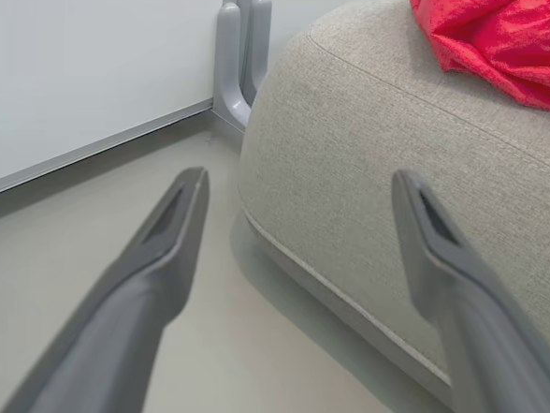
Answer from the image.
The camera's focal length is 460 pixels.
- 900 mm — is point (337, 299) closer than that to the camera?
- yes
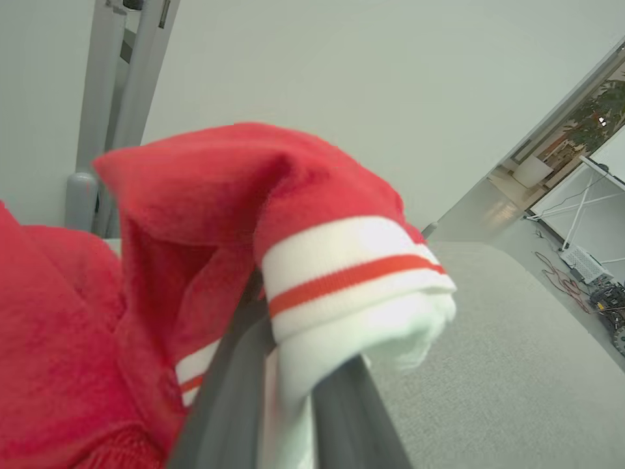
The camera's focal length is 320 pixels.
- 300 mm — is the seat at (510, 338) closer than that to the camera?
- no
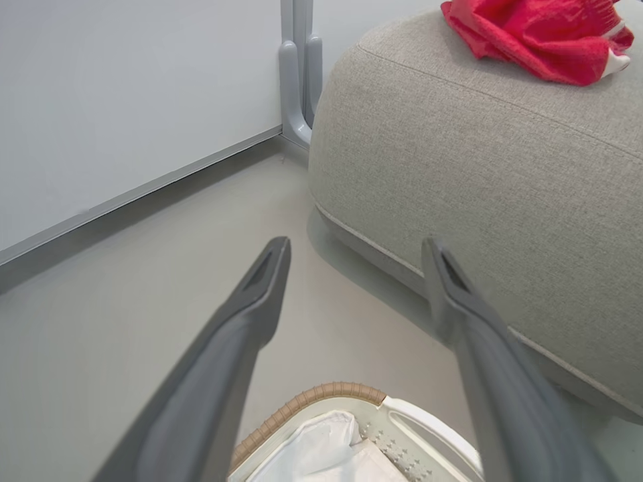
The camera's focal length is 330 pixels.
- 700 mm — is the pale partition wall at (86, 101) closer than that to the camera?
- yes
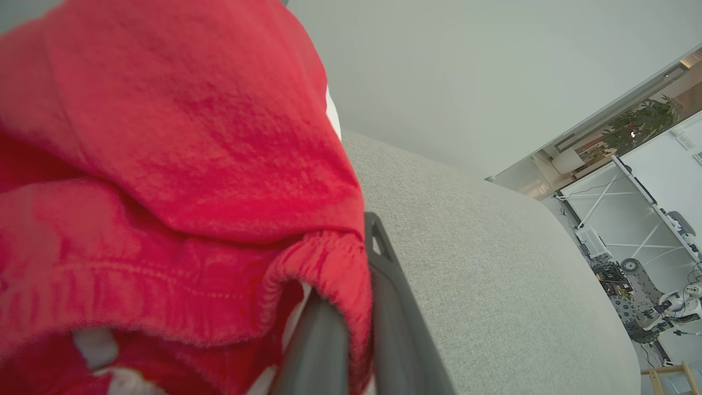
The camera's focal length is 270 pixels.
- 1300 mm — is point (548, 49) closer than that to the camera?
- yes
